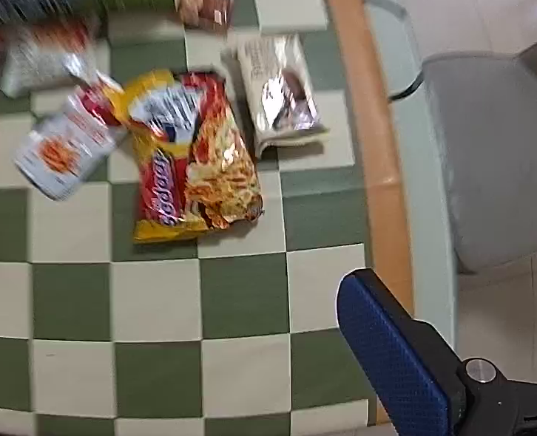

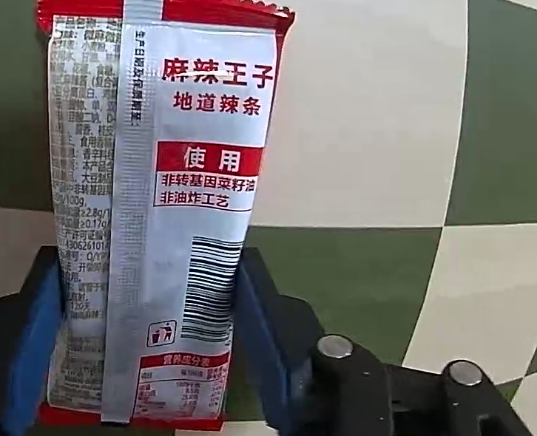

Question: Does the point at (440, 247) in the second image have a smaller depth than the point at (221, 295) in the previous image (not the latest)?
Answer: yes

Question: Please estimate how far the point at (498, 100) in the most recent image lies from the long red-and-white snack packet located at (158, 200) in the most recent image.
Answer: 137 millimeters

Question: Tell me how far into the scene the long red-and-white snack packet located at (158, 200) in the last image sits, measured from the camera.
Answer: 112 millimeters

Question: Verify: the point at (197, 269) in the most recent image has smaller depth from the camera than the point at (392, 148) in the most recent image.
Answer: yes

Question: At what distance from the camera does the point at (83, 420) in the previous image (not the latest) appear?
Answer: 370 millimeters

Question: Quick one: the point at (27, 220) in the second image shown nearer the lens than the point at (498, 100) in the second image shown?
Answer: yes

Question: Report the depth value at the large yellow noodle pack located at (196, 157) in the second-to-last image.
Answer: 370 millimeters

